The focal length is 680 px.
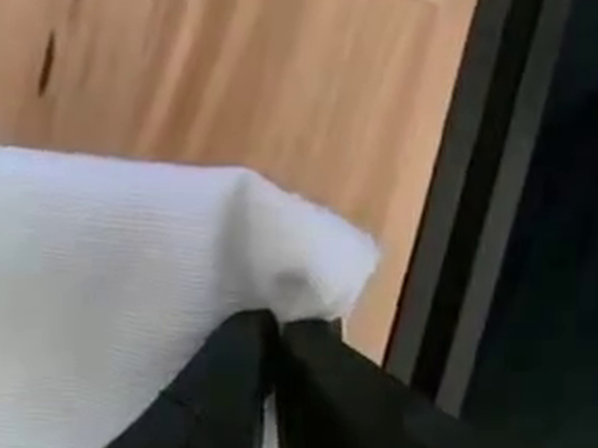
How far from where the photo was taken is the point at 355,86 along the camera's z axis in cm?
10.7

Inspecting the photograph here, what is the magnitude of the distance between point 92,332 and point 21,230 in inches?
0.73

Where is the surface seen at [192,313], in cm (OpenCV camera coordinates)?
(-1.6, 1.3, 10.0)

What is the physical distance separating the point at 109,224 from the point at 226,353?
0.084ft

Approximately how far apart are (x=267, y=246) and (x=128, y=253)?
0.021 m

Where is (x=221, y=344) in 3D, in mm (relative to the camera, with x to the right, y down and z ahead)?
(-10, 16, 88)

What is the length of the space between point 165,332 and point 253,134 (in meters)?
0.032

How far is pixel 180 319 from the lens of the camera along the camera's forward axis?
3.92 inches

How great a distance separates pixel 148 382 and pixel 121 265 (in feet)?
0.062

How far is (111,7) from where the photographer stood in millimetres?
89

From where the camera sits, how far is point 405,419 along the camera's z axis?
71 millimetres

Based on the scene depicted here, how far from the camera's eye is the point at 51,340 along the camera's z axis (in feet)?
0.314

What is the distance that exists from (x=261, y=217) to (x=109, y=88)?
0.095 feet

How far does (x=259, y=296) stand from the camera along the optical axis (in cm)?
10.2

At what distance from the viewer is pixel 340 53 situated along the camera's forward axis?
10.5 cm

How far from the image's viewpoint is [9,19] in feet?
0.274

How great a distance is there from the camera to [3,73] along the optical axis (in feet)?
0.278

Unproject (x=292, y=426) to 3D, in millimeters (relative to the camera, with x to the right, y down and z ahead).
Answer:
(-1, 23, 78)
